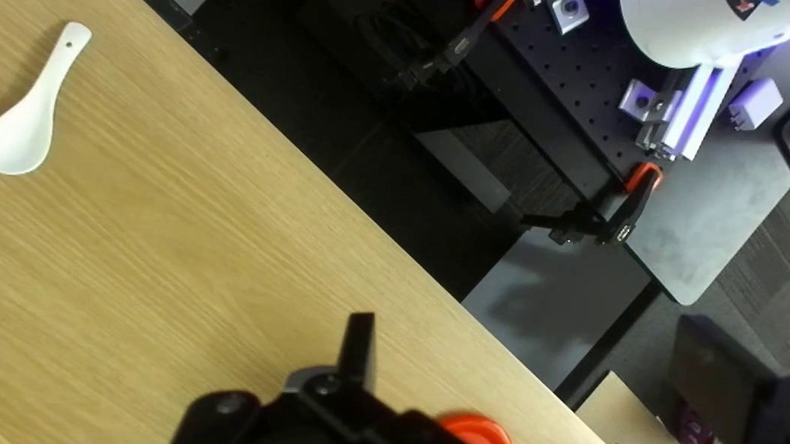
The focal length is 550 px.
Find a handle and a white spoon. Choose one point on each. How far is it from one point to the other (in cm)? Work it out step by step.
Handle: pixel (75, 37), depth ≈ 46.0 cm
White spoon: pixel (18, 135), depth ≈ 45.3 cm
Gap in the image plane ≈ 9.4 cm
Depth gap = 46.0 - 45.3 = 0.7 cm
Straight-line distance = √(gap in the image plane² + depth gap²) = √(9.4² + 0.7²) = 9.4 cm
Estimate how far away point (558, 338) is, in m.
1.015
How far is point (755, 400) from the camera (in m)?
0.124
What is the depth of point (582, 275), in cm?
109.8
